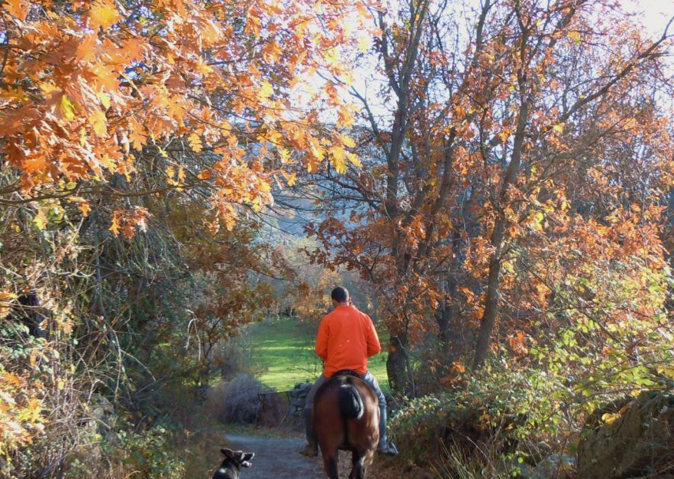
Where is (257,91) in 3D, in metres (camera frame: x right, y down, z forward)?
(-0.67, -1.24, 5.80)

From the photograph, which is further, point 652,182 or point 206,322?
point 652,182

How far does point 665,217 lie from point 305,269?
24260mm

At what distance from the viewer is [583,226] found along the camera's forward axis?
14.5 m

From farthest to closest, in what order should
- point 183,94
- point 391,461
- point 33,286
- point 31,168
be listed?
point 391,461
point 33,286
point 183,94
point 31,168

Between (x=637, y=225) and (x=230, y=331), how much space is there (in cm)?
1090

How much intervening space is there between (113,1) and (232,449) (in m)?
13.4

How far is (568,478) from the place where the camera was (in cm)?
636

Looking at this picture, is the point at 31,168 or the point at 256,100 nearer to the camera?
the point at 31,168

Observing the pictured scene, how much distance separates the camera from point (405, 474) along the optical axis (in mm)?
11167

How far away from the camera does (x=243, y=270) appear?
49.3 ft

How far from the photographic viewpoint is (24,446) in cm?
664

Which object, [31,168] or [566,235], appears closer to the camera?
[31,168]

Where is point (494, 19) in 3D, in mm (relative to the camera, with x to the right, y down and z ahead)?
(3626, -5042, 15954)

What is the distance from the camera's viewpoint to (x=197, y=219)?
12466mm

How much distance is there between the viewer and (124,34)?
4855mm

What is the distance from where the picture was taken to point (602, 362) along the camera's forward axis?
6.06m

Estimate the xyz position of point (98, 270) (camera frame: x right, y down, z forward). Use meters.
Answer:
(-3.65, 0.48, 10.28)

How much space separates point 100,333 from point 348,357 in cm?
327

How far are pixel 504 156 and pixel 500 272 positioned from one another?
332 cm

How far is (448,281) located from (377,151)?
4638mm

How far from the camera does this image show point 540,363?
29.3 feet

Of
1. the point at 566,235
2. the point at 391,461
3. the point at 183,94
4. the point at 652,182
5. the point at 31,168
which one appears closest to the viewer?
the point at 31,168
